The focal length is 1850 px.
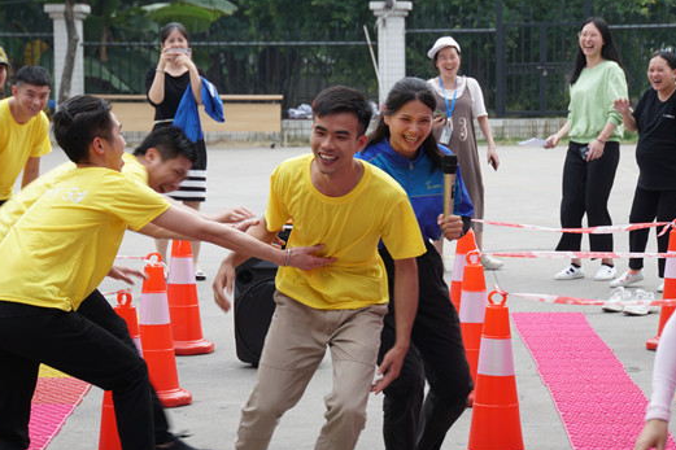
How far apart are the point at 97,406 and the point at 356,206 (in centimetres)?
343

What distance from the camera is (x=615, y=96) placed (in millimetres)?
14800

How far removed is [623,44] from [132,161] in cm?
3695

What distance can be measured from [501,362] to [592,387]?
7.48ft

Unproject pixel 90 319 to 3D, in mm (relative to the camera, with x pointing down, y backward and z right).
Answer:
(390, -7620, -1021)

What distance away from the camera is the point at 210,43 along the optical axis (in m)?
41.6

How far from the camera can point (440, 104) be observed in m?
15.4

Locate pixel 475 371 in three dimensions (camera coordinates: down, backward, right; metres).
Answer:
(0.78, -9.86, 0.73)

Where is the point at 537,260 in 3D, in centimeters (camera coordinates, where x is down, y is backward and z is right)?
(34, -1767, 191)

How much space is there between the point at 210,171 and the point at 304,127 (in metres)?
11.4

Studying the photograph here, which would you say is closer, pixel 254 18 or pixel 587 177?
pixel 587 177

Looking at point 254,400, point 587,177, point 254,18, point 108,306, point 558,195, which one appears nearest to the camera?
point 254,400

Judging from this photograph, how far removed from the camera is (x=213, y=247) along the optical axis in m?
19.4

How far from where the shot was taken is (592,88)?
1502 cm

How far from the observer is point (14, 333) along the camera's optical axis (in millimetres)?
6652

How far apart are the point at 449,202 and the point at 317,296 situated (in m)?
0.78

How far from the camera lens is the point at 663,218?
14.2 metres

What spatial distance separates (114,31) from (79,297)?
4118cm

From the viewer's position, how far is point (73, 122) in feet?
23.2

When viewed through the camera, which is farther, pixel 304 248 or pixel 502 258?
pixel 502 258

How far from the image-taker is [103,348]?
6865 millimetres

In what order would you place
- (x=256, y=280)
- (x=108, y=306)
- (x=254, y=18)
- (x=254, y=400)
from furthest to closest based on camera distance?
(x=254, y=18)
(x=256, y=280)
(x=108, y=306)
(x=254, y=400)

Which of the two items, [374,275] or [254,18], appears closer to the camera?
[374,275]
